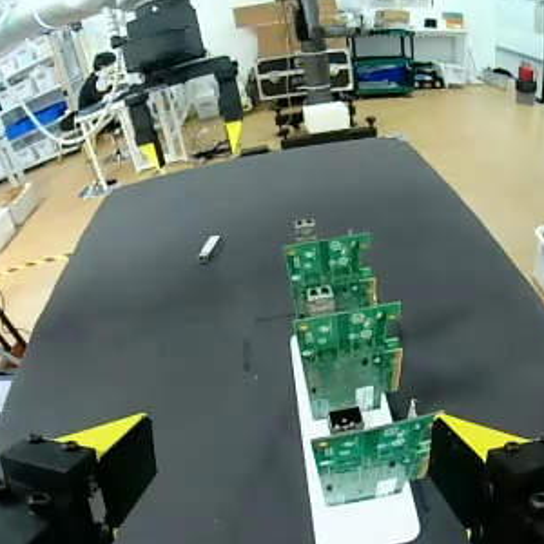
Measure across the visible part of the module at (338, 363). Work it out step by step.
Real size: about 6.5 cm
Opposite edges: (305, 370), (401, 352)
Size in pixels = sqrt((401 - 305)^2 + (370 - 352)^2) = 98 px
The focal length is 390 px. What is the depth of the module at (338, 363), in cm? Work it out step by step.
Distance = focal length * real size / size in pixels = 390 * 6.5 / 98 = 25.9 cm
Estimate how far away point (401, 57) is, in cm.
361.3
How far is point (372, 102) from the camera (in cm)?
345.4
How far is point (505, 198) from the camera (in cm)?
193.1
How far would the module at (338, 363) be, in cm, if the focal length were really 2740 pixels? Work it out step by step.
Distance = focal length * real size / size in pixels = 2740 * 6.5 / 98 = 181.7 cm
